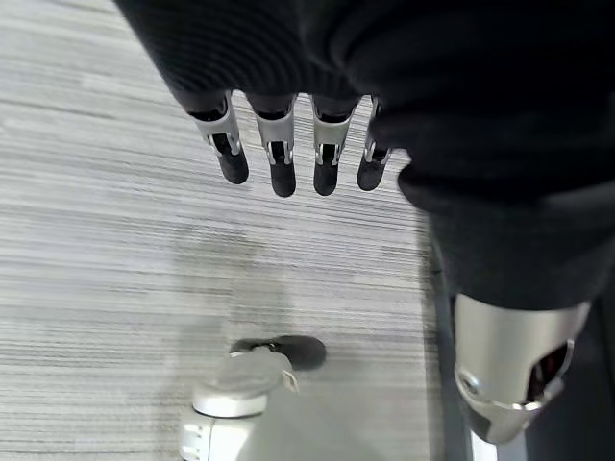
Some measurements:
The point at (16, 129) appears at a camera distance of 52.3 cm.
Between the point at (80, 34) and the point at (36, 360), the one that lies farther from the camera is the point at (80, 34).
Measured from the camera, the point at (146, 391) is 50.3 cm away.
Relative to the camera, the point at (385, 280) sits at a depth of 64.5 cm.
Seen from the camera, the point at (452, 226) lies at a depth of 6.3 cm.
